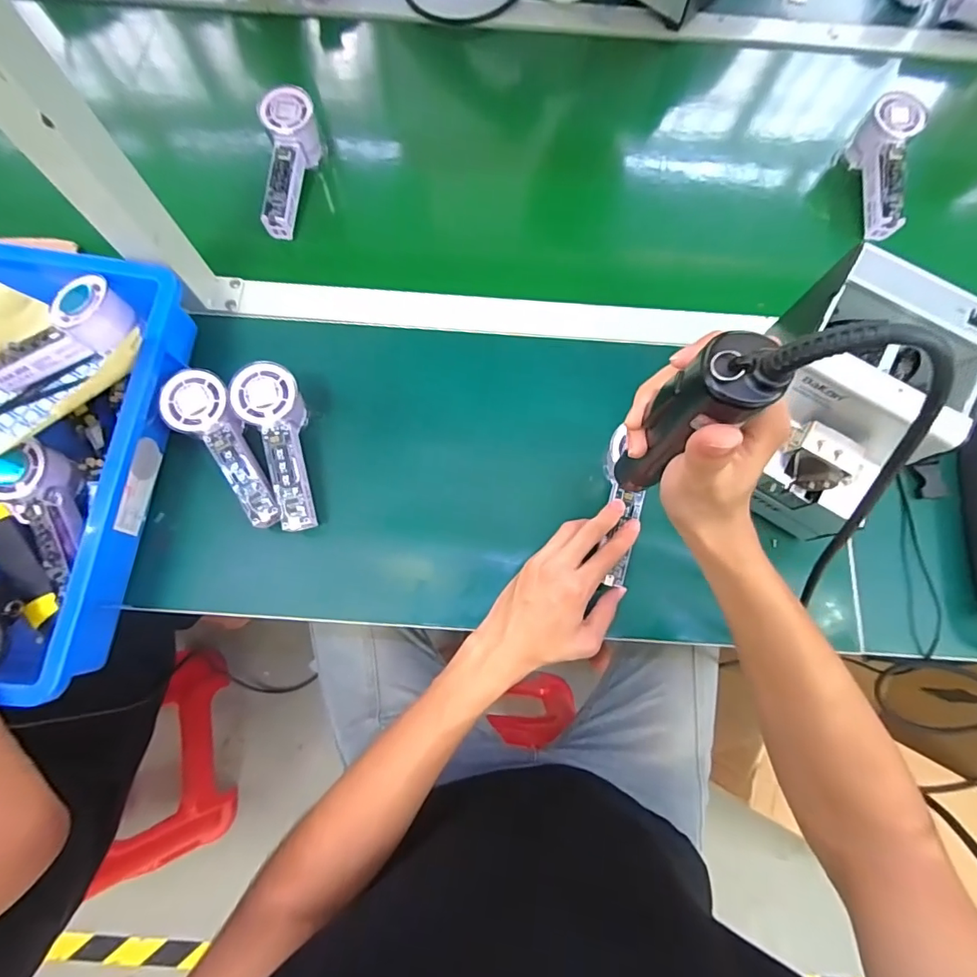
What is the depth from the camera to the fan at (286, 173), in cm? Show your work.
Edges: (286, 85), (291, 241)
True size across the view ≈ 17.2 cm
Size in pixels = √((291 - 286)² + (241 - 85)²) = 156 px
Focal length ≈ 500 px
Depth = focal length × true size / size in pixels = 500 × 17.2 / 156 = 55.1 cm
